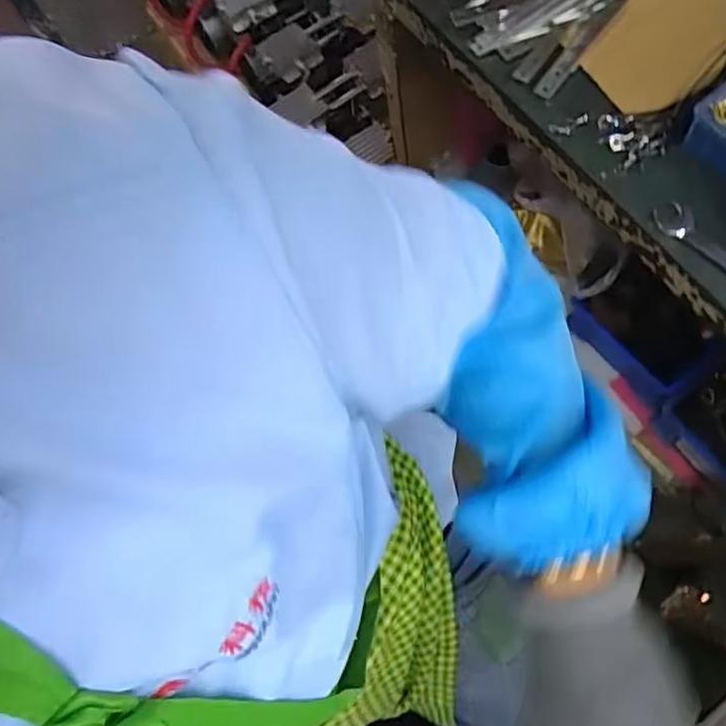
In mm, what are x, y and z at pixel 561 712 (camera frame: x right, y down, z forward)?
(101, 176, 292)

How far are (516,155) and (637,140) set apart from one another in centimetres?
41.3

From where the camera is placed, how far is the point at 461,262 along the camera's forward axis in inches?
11.94

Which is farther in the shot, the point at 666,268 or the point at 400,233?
the point at 666,268

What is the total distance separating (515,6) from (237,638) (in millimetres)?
659

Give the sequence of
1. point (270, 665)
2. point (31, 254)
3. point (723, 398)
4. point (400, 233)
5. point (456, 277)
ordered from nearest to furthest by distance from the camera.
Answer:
1. point (31, 254)
2. point (270, 665)
3. point (400, 233)
4. point (456, 277)
5. point (723, 398)

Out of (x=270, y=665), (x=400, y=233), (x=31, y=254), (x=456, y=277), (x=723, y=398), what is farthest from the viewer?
(x=723, y=398)

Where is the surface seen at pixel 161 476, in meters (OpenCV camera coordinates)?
(-0.054, 0.031, 0.172)

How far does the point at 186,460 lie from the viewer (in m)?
0.175

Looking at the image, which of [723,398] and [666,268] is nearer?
[666,268]

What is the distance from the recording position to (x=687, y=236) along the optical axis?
0.505 metres

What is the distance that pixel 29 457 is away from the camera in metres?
0.153

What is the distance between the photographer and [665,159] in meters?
0.550

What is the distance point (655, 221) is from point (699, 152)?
0.092 m

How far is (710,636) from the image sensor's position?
38.32 inches

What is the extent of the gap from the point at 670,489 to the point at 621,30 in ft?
2.008

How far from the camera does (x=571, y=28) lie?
614 mm

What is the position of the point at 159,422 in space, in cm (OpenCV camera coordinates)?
(-5.3, 1.6, 16.6)

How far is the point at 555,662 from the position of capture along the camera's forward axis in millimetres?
295

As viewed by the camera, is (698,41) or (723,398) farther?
(723,398)

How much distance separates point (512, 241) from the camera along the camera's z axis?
33.1 cm

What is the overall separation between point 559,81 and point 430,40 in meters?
0.161

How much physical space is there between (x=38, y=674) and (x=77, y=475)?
6.6 centimetres
